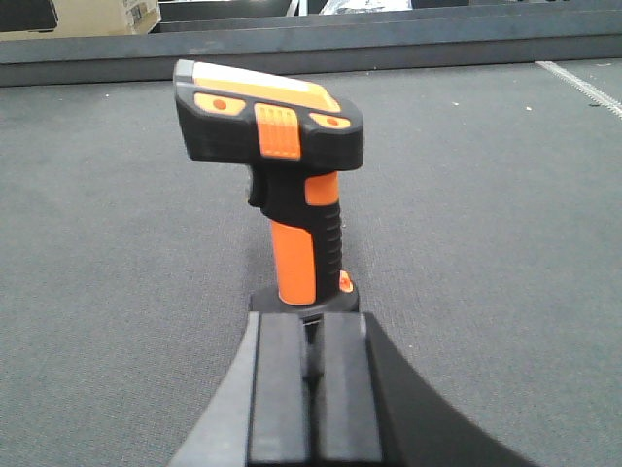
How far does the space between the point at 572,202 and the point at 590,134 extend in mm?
174

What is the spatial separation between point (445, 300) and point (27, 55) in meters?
0.825

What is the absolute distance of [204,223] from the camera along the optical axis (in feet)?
1.542

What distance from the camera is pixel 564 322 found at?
1.115 feet

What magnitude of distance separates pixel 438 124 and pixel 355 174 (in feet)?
0.583

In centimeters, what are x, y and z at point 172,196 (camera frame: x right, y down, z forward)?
(-15.0, -2.5, 51.8)

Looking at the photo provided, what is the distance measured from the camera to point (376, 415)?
0.086 metres

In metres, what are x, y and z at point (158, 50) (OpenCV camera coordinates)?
(-0.262, -0.291, 0.827)

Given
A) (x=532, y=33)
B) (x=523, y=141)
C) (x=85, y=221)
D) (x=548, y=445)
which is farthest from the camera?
(x=532, y=33)

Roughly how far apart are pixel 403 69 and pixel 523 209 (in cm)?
46.0

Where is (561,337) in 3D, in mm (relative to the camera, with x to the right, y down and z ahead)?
(169, 80, 329)

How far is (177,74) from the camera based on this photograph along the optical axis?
0.789 feet

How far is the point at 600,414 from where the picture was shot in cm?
27.9

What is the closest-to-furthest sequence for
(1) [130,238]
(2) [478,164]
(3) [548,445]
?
(3) [548,445]
(1) [130,238]
(2) [478,164]

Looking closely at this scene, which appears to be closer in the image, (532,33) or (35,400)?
(35,400)

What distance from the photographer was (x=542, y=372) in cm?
30.6

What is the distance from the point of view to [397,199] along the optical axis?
1.601ft

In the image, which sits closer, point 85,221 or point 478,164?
point 85,221

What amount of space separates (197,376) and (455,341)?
175 mm

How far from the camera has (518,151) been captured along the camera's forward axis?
0.563 m

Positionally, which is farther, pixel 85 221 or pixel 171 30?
pixel 171 30

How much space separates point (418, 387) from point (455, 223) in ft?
1.238

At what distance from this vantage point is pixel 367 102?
0.718 m
